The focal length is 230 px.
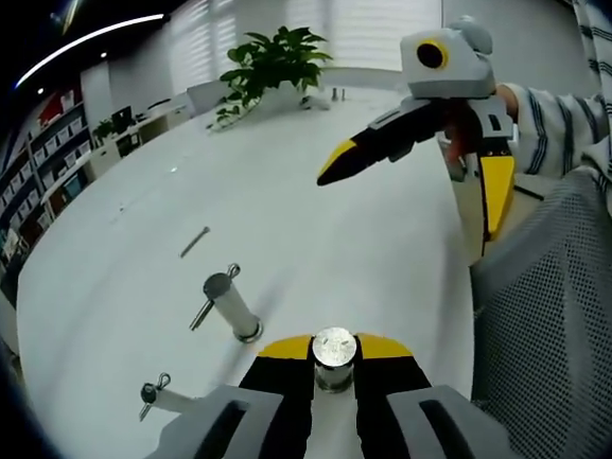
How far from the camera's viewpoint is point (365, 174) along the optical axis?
1.138 ft

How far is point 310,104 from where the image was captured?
78.8 centimetres

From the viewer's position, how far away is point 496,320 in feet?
0.471

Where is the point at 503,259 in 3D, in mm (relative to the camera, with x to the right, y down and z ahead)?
(187, 27, 152)

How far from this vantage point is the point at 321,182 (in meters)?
0.191

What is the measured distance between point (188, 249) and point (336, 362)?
0.228 metres

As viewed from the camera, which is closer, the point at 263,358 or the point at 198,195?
the point at 263,358

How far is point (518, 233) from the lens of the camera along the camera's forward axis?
139mm

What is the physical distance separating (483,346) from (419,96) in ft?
0.824

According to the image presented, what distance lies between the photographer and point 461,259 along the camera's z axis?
7.90 inches

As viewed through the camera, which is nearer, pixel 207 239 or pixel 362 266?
pixel 362 266

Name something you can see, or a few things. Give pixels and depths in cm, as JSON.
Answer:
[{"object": "loose cotter pin", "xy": [195, 242], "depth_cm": 25.5}, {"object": "upright metal pin", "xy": [334, 350], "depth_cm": 8.8}]

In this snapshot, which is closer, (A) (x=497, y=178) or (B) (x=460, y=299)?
(A) (x=497, y=178)

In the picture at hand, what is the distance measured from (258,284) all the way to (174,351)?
4.12 inches

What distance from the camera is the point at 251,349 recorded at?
155 mm

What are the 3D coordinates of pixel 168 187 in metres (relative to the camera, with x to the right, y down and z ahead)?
(-0.281, -0.087, 0.387)

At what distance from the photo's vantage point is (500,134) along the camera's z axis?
0.288 feet

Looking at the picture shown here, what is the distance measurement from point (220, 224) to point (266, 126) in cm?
46.5
